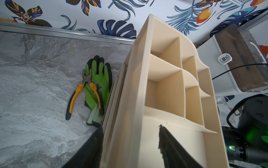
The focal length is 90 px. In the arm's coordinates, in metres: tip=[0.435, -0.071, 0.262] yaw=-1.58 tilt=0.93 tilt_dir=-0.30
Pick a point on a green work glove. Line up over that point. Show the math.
Green work glove: pixel (100, 89)
Going straight down, the gripper lands at: (132, 132)
Error right in the image: about -0.030 m
Error up in the image: about 0.113 m
Image right, in the arm's axes = (cos(yaw), sin(yaw)) = (cos(-1.58), sin(-1.58)) = (-0.009, -1.000)
Image up, in the arm's axes = (-sin(yaw), cos(yaw)) = (1.000, -0.009)
Move = error right * image right + error up * image up = -0.030 * (-0.009, -1.000) + 0.113 * (1.000, -0.009) = (0.113, 0.029) m
Goal = tip + move = (0.435, -0.071) + (0.113, 0.029) = (0.548, -0.042) m
Distance to move = sqrt(0.113^2 + 0.029^2) = 0.117 m
Lined up already (within 0.02 m)? 0.117 >= 0.02, so no
